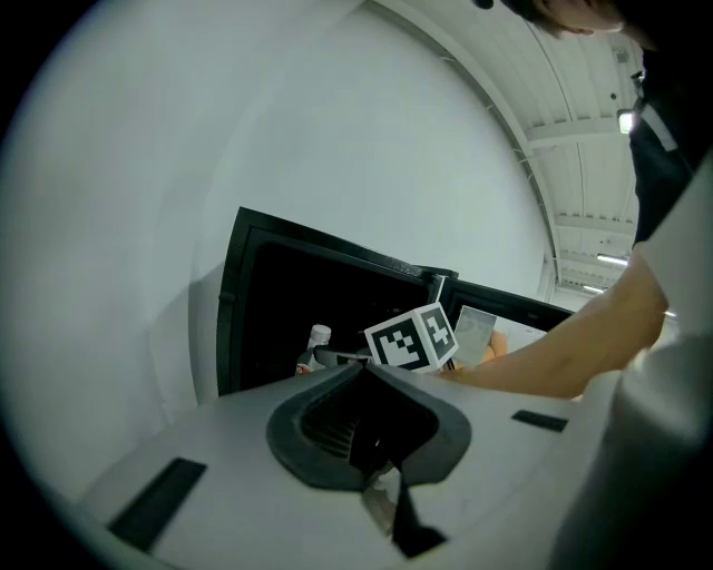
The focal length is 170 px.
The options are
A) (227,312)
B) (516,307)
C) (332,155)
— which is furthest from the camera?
(332,155)

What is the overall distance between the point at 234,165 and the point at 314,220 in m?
0.312

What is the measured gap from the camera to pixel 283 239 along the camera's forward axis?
0.652 feet

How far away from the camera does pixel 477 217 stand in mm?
925

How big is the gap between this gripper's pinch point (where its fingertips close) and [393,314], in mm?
274

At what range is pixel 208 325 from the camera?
439 mm

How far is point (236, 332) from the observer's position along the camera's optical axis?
0.622 feet

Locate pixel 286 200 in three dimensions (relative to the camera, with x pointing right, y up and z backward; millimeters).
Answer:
(-231, 259, -477)

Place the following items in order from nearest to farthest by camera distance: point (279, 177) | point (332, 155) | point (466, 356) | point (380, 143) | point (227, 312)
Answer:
1. point (227, 312)
2. point (466, 356)
3. point (279, 177)
4. point (332, 155)
5. point (380, 143)

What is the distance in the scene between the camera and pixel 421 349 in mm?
156

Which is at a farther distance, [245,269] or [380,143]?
[380,143]

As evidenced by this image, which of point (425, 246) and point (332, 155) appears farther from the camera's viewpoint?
point (425, 246)

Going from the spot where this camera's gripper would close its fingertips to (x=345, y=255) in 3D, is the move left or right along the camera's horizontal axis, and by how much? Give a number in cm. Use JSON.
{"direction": "left", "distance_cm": 2.9}

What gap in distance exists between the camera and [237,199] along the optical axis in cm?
40.9

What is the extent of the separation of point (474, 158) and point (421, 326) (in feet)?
4.242

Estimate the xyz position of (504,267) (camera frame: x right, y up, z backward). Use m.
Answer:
(1.301, 0.137, -1.250)

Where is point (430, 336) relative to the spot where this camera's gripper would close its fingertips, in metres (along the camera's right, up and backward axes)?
(0.065, -0.002, -0.052)

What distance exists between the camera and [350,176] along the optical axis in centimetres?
54.5

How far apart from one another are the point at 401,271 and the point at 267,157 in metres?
0.531

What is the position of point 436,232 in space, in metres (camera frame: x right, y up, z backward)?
(0.376, 0.252, -0.775)

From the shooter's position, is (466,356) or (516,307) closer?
(516,307)

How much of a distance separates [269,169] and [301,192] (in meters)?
0.126

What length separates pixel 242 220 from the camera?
172 mm

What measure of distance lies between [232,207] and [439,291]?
0.604 m

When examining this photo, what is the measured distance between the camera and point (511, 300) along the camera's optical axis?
22.2cm

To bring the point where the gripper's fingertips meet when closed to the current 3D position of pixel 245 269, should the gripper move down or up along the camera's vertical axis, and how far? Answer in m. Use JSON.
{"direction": "up", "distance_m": 0.069}

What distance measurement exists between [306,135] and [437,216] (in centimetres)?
66.6
